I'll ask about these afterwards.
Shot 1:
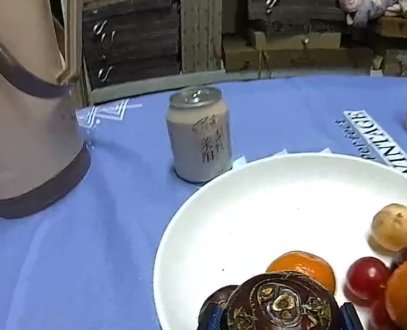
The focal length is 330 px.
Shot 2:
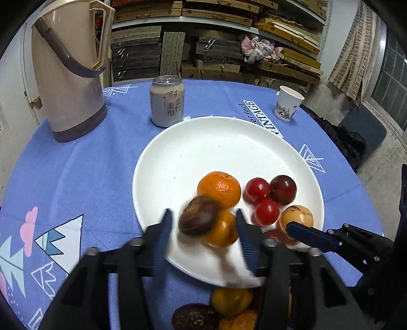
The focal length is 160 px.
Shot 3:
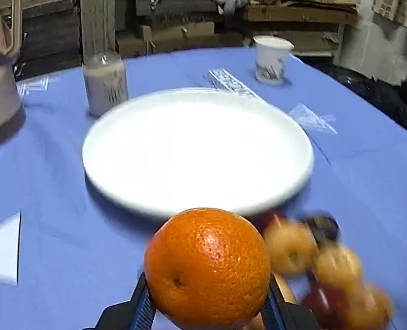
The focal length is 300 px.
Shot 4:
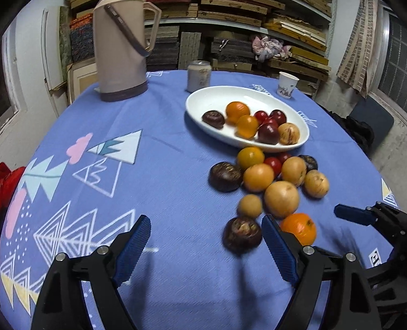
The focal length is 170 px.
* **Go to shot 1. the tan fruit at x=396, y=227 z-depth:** 219 millimetres
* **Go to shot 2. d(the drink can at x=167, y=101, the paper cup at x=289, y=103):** 299 millimetres
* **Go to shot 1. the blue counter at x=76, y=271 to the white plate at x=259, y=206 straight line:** 178 millimetres
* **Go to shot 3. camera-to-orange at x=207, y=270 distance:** 86 millimetres
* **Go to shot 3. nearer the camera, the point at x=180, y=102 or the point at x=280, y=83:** the point at x=180, y=102
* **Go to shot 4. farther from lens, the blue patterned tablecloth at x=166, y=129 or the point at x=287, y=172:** the blue patterned tablecloth at x=166, y=129
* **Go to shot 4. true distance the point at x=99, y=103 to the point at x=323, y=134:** 626 millimetres
